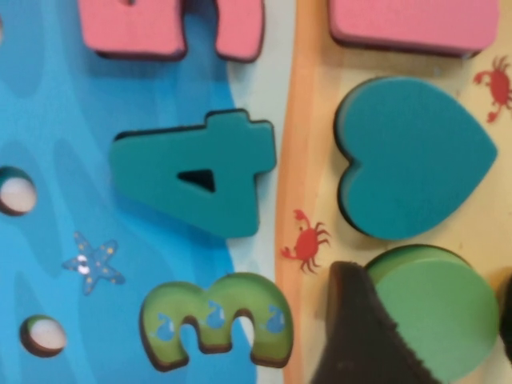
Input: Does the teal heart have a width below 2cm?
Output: No
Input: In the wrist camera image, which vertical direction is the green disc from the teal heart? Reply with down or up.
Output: Down
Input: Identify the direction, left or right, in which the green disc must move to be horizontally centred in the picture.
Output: Left
